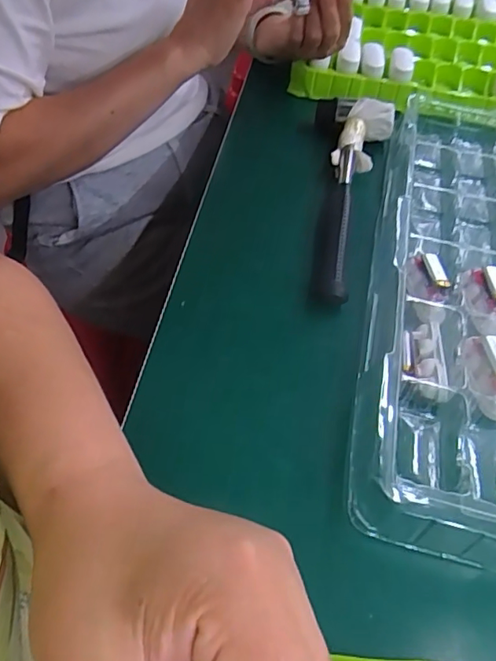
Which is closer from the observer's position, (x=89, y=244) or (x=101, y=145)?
(x=101, y=145)

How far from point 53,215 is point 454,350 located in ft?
1.444

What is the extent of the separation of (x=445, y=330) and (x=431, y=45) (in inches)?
16.71

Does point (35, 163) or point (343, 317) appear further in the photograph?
point (35, 163)

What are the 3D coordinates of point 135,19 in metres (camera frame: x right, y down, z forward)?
(-0.100, -0.276, 0.464)

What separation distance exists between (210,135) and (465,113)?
0.287 metres

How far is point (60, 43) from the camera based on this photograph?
0.471 metres

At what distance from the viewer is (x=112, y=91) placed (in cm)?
45.3

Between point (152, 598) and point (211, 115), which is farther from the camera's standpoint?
point (211, 115)

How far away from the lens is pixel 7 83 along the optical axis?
1.418ft

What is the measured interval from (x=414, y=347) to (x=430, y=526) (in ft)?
0.422

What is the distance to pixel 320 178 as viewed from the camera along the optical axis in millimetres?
506

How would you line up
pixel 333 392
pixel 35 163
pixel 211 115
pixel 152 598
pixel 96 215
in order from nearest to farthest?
pixel 152 598, pixel 333 392, pixel 35 163, pixel 96 215, pixel 211 115

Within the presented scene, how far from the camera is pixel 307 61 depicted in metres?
0.559

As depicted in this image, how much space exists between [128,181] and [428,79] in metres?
0.362

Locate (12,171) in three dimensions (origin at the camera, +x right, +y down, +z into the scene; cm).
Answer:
(-20.5, -13.8, 46.0)

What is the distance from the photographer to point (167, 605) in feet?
0.494

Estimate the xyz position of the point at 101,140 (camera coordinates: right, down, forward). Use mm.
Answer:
(-129, -167, 464)

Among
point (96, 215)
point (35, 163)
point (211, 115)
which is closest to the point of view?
point (35, 163)

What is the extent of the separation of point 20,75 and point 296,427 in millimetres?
361

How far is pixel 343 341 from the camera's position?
0.387 meters

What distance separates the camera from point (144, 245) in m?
0.613

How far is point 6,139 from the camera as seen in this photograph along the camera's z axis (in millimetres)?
438
